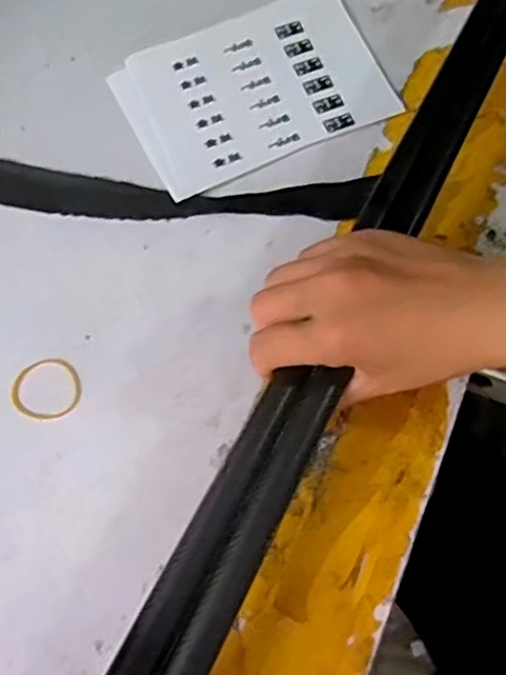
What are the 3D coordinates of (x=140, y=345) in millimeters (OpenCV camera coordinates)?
(-68, 5, 397)

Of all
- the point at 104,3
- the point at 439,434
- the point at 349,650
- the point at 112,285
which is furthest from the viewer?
the point at 104,3

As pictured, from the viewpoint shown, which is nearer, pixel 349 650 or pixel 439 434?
pixel 349 650

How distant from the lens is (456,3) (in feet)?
1.605

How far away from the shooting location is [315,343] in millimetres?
294

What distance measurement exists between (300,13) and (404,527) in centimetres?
37.8

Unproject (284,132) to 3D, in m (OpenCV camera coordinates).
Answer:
(0.022, -0.140, 0.452)

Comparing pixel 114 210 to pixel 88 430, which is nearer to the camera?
pixel 88 430

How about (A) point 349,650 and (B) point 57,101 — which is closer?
(A) point 349,650

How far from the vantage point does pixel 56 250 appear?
0.426 metres

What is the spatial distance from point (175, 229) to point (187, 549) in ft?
0.697

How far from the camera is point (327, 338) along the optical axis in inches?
11.46

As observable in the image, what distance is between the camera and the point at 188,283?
0.414m

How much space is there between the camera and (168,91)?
476 mm

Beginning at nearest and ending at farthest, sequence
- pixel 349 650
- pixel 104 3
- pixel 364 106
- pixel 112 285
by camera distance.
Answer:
pixel 349 650, pixel 112 285, pixel 364 106, pixel 104 3

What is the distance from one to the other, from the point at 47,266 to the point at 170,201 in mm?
90

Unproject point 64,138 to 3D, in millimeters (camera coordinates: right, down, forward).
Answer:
(-133, -140, 466)

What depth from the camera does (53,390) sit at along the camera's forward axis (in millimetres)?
388

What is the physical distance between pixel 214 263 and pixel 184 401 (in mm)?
94

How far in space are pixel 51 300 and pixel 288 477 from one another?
19.6 cm

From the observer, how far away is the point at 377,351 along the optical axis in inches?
11.40

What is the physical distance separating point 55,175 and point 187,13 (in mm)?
169

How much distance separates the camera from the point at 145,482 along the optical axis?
0.360 metres
